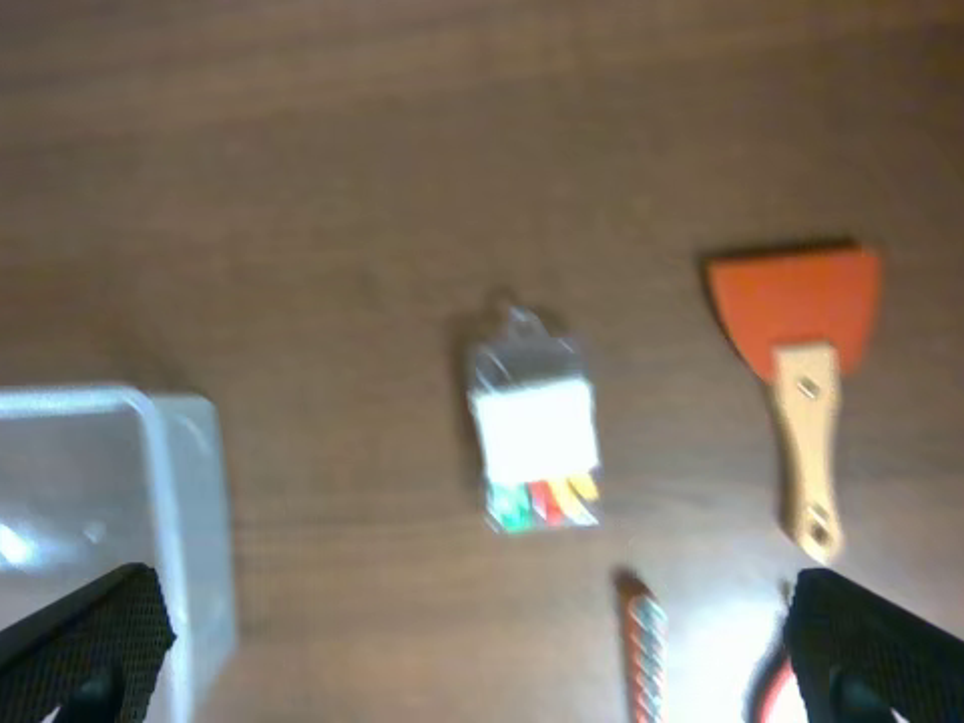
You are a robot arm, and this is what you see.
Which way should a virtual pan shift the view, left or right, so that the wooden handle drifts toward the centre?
right
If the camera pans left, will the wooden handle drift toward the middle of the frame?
no
